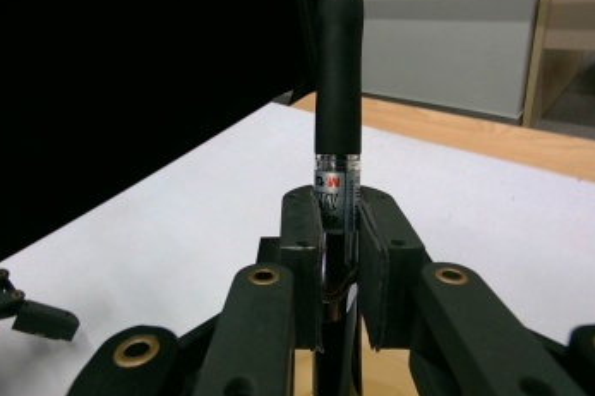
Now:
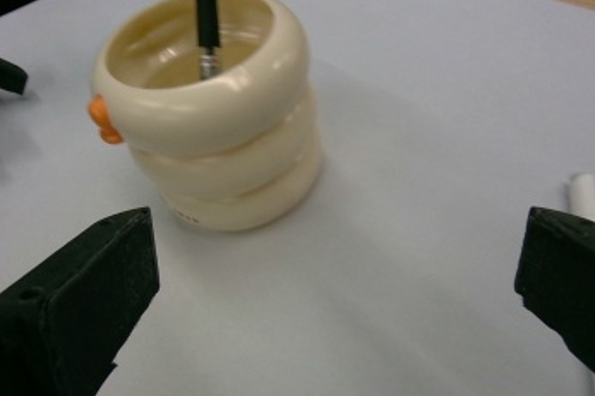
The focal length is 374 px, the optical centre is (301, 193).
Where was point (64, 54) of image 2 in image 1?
[121, 277]
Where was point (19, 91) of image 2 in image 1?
[68, 338]
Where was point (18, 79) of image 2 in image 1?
[68, 328]
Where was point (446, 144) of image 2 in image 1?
out of view
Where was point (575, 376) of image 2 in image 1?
out of view
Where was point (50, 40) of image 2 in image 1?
[107, 257]
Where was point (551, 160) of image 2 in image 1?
out of view
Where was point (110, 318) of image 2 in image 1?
on the gripper
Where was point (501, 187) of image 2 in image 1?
out of view
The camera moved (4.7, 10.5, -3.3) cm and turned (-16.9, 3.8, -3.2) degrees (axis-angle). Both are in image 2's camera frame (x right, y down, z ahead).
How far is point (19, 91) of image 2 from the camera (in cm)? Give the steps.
In image 1: (68, 338)
Lens distortion: small
Without the rotation = (68, 338) rotated by (16.9, -3.8, 3.2) degrees = (43, 211)
Shift in y = 211 - 91 = 120 px
Pixels from centre = 211 - 193 = 18 px
Depth = (focal length * move down - pixels from centre * move ahead) / shift = (374 * 10.5 - 18 * (-3.3)) / 120 = (3927 - (-59.4)) / 120 = 3986.4 / 120 = 33.2 cm
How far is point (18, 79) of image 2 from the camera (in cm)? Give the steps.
In image 1: (68, 328)
Lens distortion: small
Without the rotation = (68, 328) rotated by (16.9, -3.8, 3.2) degrees = (42, 202)
Shift in y = 202 - 79 = 123 px
Pixels from centre = 202 - 193 = 9 px
Depth = (focal length * move down - pixels from centre * move ahead) / shift = (374 * 10.5 - 9 * (-3.3)) / 123 = (3927 - (-29.7)) / 123 = 3956.7 / 123 = 32.2 cm
